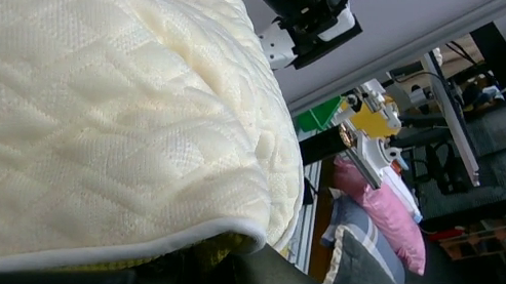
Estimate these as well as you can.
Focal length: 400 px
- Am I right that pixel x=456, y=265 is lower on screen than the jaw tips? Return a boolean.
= True
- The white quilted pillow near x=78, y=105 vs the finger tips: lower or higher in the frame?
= Higher
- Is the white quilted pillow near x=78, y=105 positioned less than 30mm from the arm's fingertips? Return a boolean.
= False
